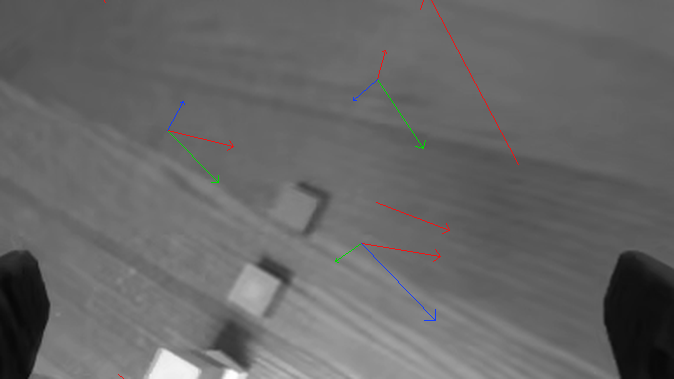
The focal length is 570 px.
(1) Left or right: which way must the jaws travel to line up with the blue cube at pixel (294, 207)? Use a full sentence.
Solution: To grasp the blue cube at pixel (294, 207), the jaws have to slide left.
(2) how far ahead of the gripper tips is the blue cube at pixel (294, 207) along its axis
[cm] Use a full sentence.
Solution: Moving straight along its axis, the tool tip reaches the level of the blue cube at pixel (294, 207) after 23.4 centimeters.
